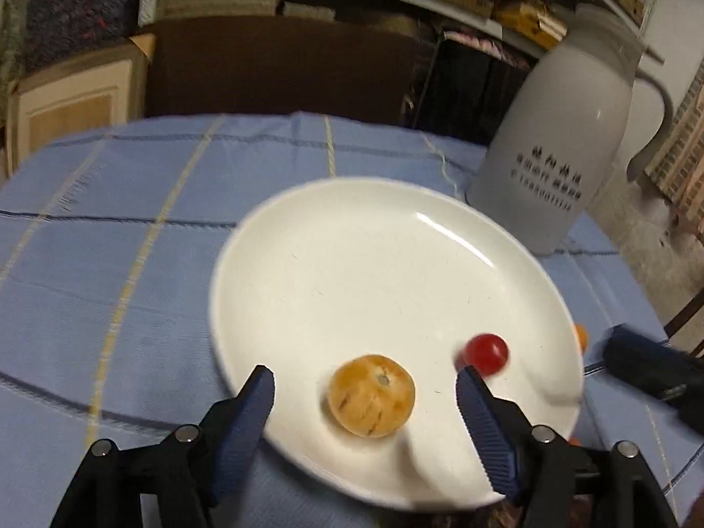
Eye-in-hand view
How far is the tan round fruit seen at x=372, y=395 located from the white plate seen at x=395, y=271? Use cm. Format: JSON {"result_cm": 12.6}
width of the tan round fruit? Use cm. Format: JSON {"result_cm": 4.1}
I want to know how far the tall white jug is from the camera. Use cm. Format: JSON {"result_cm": 25.1}
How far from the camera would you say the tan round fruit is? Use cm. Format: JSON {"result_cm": 13.5}
